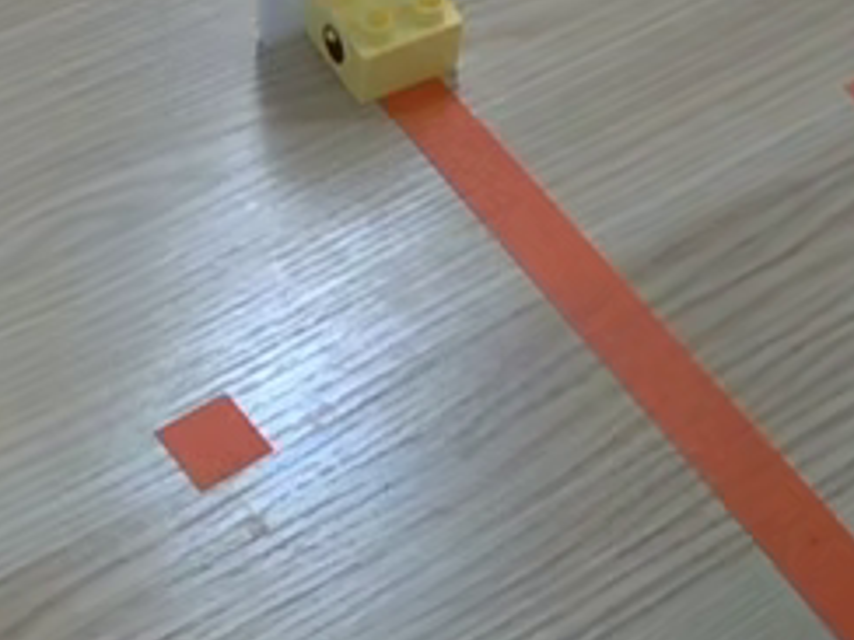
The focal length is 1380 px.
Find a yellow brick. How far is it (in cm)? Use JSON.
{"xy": [383, 15], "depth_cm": 37.3}
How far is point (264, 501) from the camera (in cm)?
31.5
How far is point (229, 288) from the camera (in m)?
0.348
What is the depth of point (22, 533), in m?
0.311
